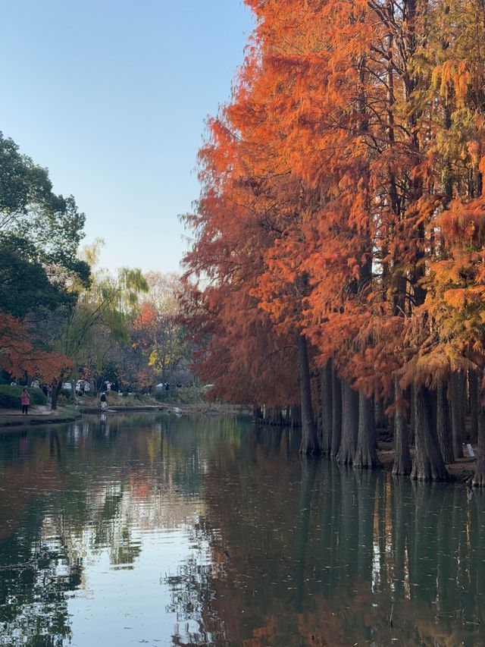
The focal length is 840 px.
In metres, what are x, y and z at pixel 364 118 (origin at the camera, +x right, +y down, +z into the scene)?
(3.02, -5.04, 20.66)

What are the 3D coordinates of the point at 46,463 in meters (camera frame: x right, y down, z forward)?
(-5.61, 3.99, 24.02)

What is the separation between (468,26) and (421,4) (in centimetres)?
294

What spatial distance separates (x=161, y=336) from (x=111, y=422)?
29.0 m

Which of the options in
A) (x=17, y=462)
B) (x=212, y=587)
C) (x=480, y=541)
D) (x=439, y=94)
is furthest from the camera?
(x=17, y=462)

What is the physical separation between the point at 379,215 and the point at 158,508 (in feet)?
31.1

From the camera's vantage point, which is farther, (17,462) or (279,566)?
(17,462)

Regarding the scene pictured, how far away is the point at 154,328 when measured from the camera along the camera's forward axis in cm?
7788

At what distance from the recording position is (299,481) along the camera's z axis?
21062 millimetres

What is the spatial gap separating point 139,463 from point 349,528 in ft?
38.9

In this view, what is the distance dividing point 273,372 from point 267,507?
16.3 metres

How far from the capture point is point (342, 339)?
68.1 ft

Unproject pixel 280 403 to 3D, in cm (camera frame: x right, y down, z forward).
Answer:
(173, 363, 3791)

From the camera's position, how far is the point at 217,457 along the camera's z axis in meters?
27.9

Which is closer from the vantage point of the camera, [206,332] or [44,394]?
[206,332]

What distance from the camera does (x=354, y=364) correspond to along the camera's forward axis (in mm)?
20969

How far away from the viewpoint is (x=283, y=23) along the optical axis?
77.4 feet

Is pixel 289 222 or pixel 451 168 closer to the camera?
pixel 451 168

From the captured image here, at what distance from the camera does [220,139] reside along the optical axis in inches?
1105

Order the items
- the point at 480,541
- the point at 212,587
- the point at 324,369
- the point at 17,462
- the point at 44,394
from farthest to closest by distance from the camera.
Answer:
the point at 44,394 → the point at 324,369 → the point at 17,462 → the point at 480,541 → the point at 212,587

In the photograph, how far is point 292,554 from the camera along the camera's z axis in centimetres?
1191

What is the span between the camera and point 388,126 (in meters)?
20.2

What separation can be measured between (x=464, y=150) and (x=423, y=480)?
831cm
